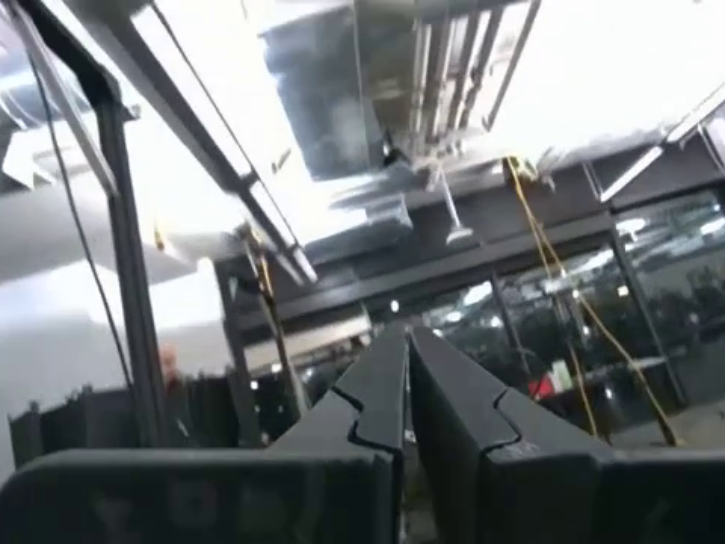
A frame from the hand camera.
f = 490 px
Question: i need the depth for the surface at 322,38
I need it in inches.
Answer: 86.9 in

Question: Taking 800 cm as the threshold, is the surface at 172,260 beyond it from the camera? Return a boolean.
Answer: False

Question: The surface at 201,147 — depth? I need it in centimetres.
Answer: 206.9 cm

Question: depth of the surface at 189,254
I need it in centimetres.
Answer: 411.2 cm

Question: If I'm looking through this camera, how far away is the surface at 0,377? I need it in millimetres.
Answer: 3533 mm

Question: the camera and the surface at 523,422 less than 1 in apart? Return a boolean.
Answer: False

